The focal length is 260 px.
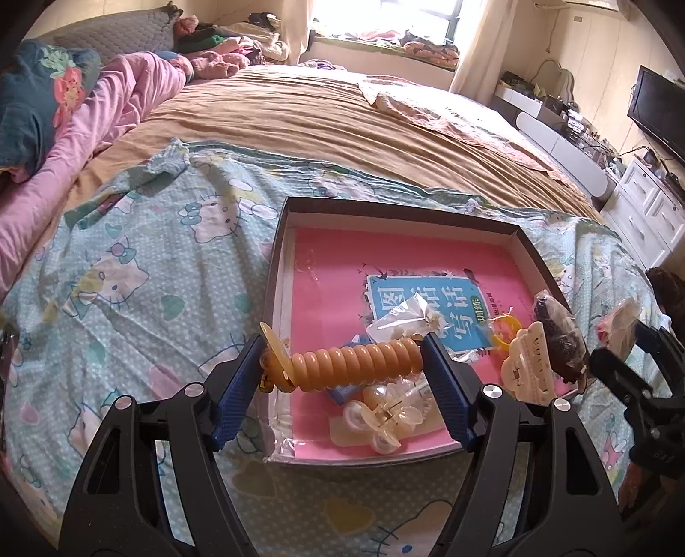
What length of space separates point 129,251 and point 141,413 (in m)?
0.246

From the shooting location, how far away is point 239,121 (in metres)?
0.487

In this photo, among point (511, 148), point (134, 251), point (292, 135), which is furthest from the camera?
point (511, 148)

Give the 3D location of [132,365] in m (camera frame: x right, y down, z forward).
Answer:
(-0.167, 0.073, 0.151)

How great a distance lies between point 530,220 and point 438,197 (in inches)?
7.80

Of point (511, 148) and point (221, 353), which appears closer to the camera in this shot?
point (221, 353)

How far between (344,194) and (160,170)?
28.6cm

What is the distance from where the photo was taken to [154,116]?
1.731 feet

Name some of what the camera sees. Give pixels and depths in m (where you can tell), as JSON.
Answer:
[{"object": "pearly flower clip", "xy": [381, 420], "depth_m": 0.137}, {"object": "pink floor", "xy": [325, 266], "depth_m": 0.246}, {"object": "blue card", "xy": [424, 300], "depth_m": 0.233}, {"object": "Hello Kitty sheet", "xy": [141, 279], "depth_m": 0.206}, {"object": "brown bedspread", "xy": [320, 112], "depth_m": 0.579}, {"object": "TV", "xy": [655, 112]}]

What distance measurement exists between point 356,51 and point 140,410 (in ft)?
9.424

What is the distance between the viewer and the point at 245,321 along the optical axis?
0.196 meters

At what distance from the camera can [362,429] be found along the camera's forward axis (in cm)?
13.8

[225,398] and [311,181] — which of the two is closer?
[225,398]

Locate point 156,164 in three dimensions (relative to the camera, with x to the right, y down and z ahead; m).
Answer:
(-0.292, -0.172, 0.314)

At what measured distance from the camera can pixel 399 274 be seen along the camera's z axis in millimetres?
253

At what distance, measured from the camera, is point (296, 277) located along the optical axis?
0.233m

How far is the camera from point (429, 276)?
0.255 metres

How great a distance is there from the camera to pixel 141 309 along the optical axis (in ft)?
0.614
